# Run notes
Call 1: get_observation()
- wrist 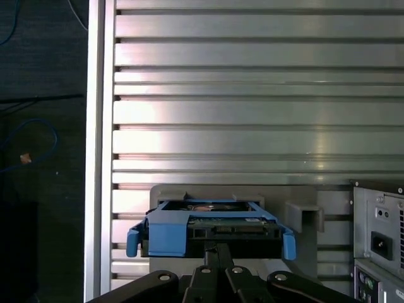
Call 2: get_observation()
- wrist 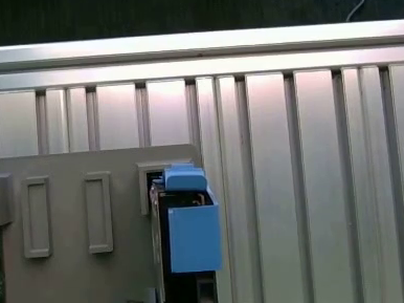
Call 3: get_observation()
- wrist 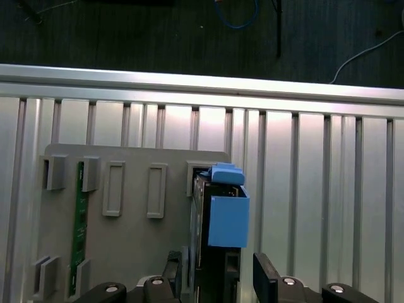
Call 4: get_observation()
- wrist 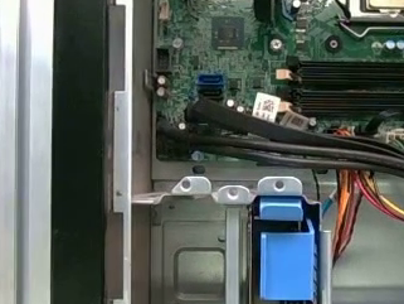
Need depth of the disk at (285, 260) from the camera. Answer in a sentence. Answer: The disk at (285, 260) appears at a camera distance of 19 centimetres.
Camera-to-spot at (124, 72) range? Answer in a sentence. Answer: The camera sees the spot at (124, 72) at a depth of 19 centimetres.
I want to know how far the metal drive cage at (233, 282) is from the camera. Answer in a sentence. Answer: The estimated depth of the metal drive cage at (233, 282) from the camera is 19 centimetres.
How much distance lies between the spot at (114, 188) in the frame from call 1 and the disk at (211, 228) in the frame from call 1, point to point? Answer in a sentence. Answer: In the real scene, the spot at (114, 188) in the frame from call 1 and the disk at (211, 228) in the frame from call 1 are separated by 20 centimetres, point to point.
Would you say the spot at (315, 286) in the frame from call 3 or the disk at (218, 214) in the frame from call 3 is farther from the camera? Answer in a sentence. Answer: When the spot at (315, 286) in the frame from call 3 and the disk at (218, 214) in the frame from call 3 are compared by camera distance, the farther is the spot at (315, 286) in the frame from call 3.
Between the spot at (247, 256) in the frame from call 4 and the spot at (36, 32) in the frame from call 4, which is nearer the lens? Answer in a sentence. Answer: Between the spot at (247, 256) in the frame from call 4 and the spot at (36, 32) in the frame from call 4, the nearer to the camera turns out to be the spot at (247, 256) in the frame from call 4.
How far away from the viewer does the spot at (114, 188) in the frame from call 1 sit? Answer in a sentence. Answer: Measured from the camera, the spot at (114, 188) in the frame from call 1 is 34 centimetres away.
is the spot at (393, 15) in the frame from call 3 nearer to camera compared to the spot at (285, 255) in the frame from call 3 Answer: No
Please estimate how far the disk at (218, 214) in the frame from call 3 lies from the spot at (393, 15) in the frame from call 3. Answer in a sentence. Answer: The straight-line distance between the disk at (218, 214) in the frame from call 3 and the spot at (393, 15) in the frame from call 3 is 157 centimetres.
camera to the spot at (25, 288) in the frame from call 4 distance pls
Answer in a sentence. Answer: The camera's distance to the spot at (25, 288) in the frame from call 4 comes out to 36 centimetres.
